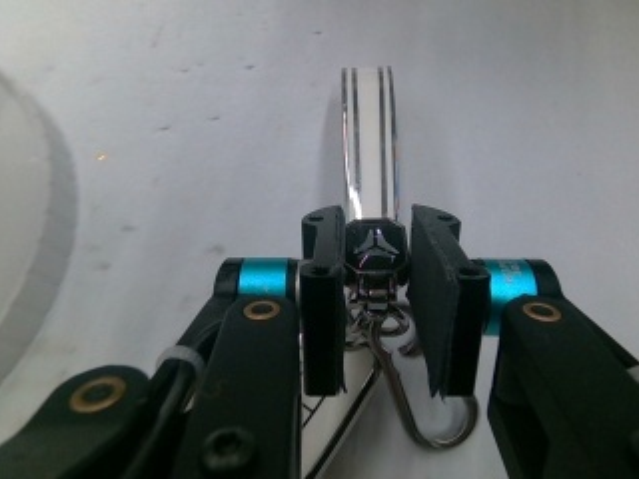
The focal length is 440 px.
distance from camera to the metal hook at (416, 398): 12.7 centimeters
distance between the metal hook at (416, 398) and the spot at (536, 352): 7.1 centimeters
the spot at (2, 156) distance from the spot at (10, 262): 4.0 centimeters
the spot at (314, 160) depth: 16.0 centimeters
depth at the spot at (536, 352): 6.3 centimeters
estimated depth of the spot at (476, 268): 7.9 centimeters
